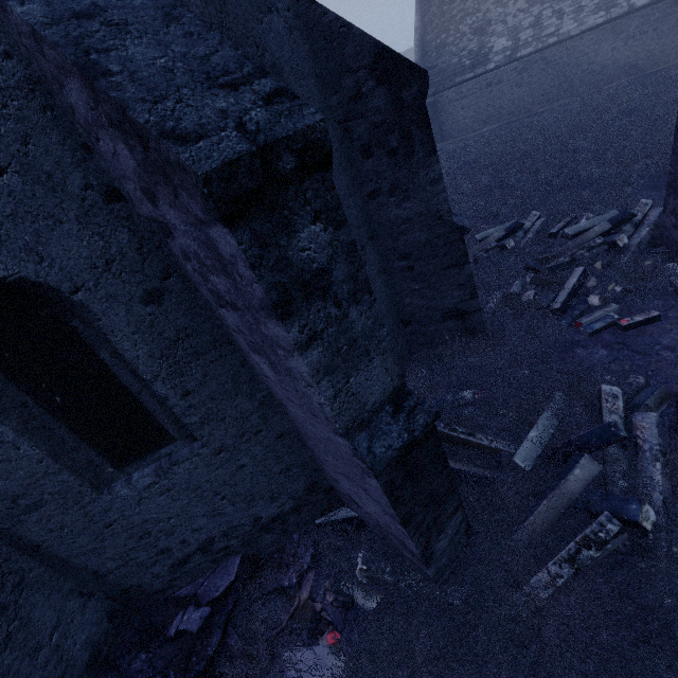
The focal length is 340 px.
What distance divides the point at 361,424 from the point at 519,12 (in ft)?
90.0

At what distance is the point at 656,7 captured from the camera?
53.7 feet

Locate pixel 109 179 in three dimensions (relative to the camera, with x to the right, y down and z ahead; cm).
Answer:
(-139, -96, 205)

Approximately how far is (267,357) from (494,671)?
2.98 meters

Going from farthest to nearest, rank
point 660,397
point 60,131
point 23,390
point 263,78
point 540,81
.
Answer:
point 540,81, point 660,397, point 23,390, point 60,131, point 263,78

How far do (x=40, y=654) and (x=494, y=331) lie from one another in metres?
6.52

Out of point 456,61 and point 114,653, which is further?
point 456,61

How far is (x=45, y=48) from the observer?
151cm

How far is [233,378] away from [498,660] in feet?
9.94

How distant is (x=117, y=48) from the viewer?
4.93ft

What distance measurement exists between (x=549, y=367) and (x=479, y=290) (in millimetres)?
2589

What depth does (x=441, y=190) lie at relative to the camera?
437 cm

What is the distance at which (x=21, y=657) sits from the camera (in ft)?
9.00

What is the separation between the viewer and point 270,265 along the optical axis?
65.5 inches

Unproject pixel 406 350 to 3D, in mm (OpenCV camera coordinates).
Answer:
(1125, 186, 5668)

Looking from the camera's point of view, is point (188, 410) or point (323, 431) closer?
point (323, 431)

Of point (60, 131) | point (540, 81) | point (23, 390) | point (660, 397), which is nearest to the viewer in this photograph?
point (60, 131)

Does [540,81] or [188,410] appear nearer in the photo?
[188,410]

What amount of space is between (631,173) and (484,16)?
18.8 m

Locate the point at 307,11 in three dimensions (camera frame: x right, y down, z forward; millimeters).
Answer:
(-316, -3317, 3430)

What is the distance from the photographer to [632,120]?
1188 cm

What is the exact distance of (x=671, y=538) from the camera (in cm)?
276

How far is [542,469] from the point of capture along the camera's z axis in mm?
3643
